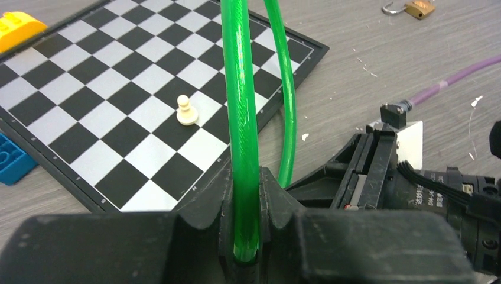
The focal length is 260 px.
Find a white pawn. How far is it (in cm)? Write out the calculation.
Pixel: (186, 115)
Edges: (177, 99), (193, 124)
Size in the image = √((193 - 177)² + (124 - 99)²) = 30 px
Real size ≈ 3.0 cm
Distance = focal length · real size / size in the image = 260 · 3.0 / 30 = 26.0 cm
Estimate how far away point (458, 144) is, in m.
0.287
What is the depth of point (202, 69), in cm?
30.3
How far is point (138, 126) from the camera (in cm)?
26.1
